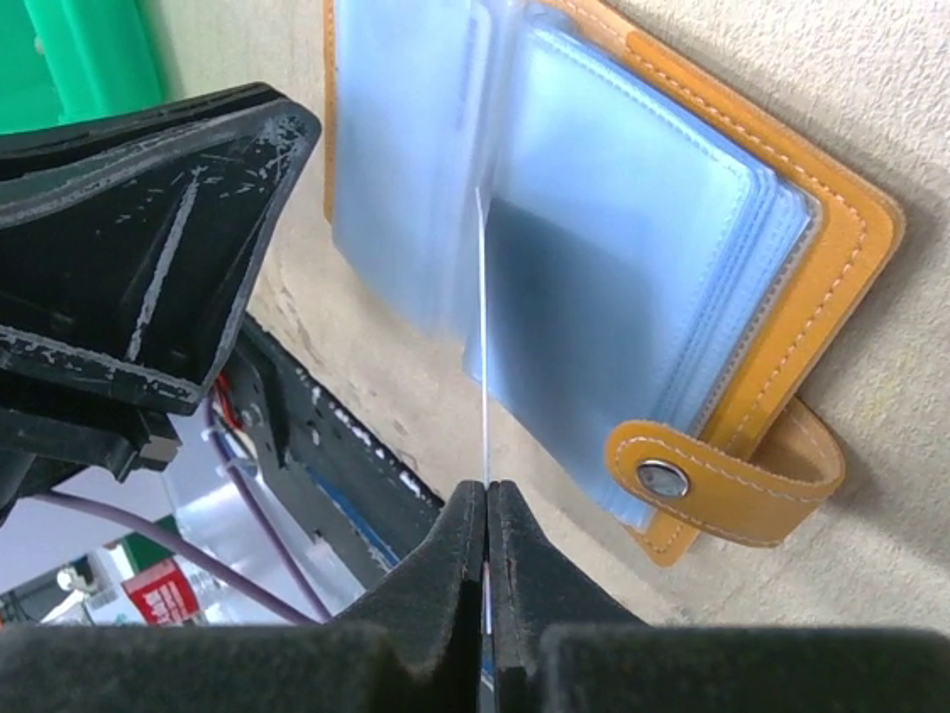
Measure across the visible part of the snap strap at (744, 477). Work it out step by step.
Real size ≈ 3.7 cm
Edge pixels: (628, 492), (845, 465)
Apparent size = √((845 - 628)² + (492 - 465)²) = 219 px
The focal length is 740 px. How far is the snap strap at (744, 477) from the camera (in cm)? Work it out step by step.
Distance from the camera = focal length × real size / apparent size = 740 × 3.7 / 219 = 12.5 cm
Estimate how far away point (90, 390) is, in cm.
18.0
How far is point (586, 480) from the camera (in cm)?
18.1
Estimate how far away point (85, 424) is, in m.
0.177
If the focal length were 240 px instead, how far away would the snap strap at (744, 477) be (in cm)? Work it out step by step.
Distance from the camera = focal length × real size / apparent size = 240 × 3.7 / 219 = 4.1 cm
